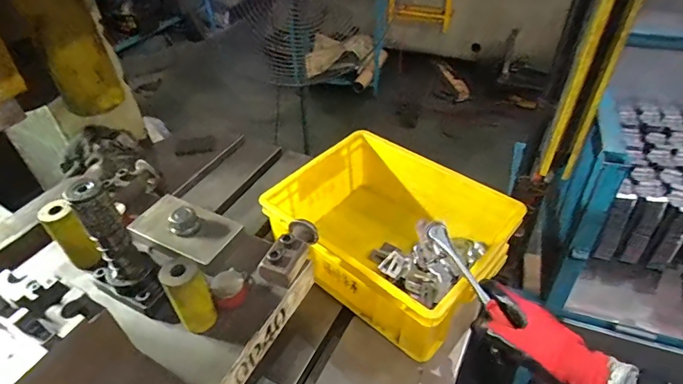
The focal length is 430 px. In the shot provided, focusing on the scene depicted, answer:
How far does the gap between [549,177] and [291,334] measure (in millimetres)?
572

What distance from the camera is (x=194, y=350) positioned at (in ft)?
1.602

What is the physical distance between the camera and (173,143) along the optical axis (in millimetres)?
1016

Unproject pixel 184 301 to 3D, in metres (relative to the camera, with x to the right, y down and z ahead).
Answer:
(-0.172, 0.120, 0.468)

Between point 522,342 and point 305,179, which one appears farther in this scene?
point 305,179

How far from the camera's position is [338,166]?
795 mm

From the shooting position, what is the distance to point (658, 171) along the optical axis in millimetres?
1077

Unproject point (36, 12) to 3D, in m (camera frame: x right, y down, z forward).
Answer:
(-0.186, -0.109, 0.260)

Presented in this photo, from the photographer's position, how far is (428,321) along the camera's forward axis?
52.9 centimetres

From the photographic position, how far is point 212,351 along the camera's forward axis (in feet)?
1.595

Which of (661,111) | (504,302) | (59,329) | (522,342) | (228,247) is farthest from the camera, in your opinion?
(661,111)

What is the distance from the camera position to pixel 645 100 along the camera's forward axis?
1.283 metres

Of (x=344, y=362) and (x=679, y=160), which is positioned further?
(x=679, y=160)

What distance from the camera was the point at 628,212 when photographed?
3.203ft

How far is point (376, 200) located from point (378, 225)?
6.8 cm

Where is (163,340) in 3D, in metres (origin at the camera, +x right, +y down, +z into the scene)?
(-0.209, 0.174, 0.501)

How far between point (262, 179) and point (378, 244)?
0.341 m

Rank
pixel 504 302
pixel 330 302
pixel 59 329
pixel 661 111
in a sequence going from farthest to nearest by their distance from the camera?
pixel 661 111
pixel 330 302
pixel 504 302
pixel 59 329

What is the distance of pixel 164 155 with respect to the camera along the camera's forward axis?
1014 millimetres

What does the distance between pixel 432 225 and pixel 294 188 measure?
25.6 centimetres

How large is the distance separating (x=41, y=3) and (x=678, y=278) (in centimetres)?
133.1

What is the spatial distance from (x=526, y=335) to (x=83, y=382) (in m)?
0.473

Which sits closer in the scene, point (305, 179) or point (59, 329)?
point (59, 329)
